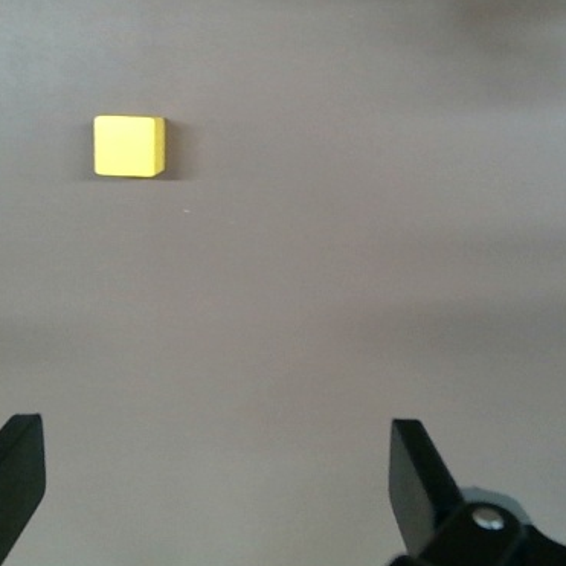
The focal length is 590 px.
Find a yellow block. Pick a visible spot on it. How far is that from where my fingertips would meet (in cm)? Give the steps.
Where the fingertips would meet: pixel (222, 433), depth ≈ 16.4 cm
Yellow block: pixel (130, 141), depth ≈ 48.9 cm
Ahead = object depth − fingertip depth = 48.9 − 16.4 = 32.5 cm
Right of the fingertips ≈ -9.8 cm
Down from the fingertips ≈ -12.4 cm
Total distance = √(ahead² + right² + down²) = √(32.5² + (-9.8)² + (-12.4)²) = 36.1 cm
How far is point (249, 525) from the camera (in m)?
0.61
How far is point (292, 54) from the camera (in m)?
0.52
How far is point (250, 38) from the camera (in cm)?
52.2
